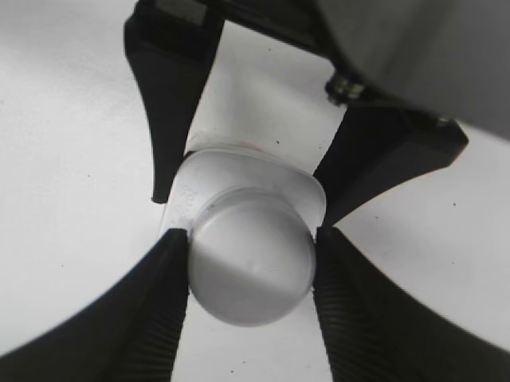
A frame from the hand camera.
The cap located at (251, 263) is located 0.4 cm from the end effector's fingertips.
